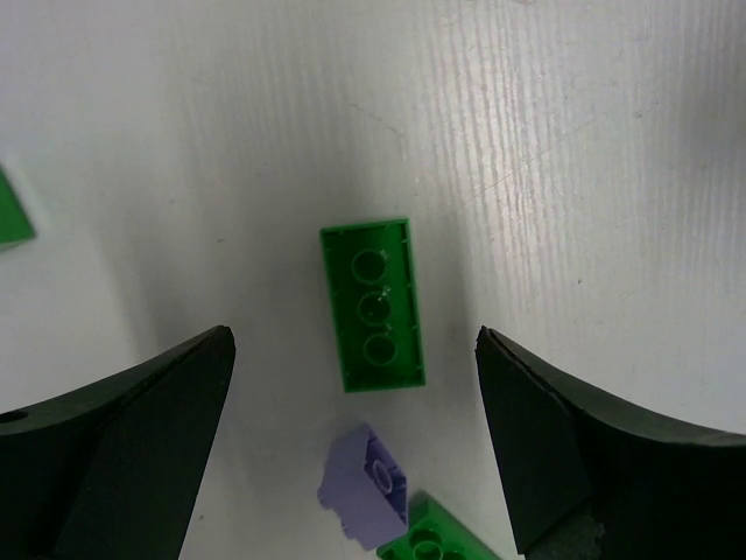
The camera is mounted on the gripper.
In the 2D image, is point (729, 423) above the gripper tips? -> Nope.
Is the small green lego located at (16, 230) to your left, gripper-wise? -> Yep.
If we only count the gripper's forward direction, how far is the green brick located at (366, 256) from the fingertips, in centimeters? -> About 3.1 centimeters, forward only.
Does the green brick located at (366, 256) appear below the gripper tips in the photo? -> Nope.
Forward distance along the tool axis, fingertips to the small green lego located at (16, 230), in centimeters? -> 4.2 centimeters ahead.
